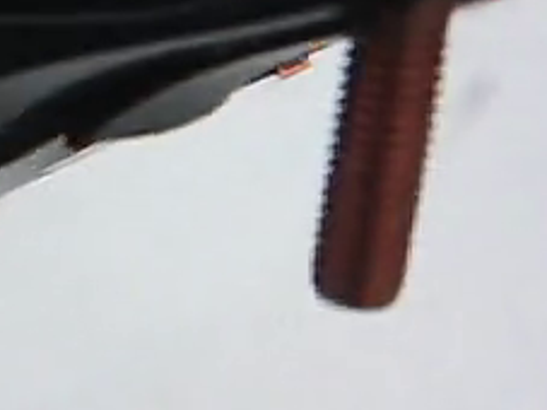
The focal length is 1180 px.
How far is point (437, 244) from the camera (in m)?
0.473
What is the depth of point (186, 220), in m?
0.565
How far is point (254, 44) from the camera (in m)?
0.107
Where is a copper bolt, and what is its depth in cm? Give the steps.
Position in the image: (396, 56)
Opposite edges: (351, 307), (407, 4)
Size in pixels = √((407 − 351)² + (307 − 4)²) = 308 px
True size ≈ 2.7 cm
Distance = focal length × true size / size in pixels = 1180 × 2.7 / 308 = 10.3 cm
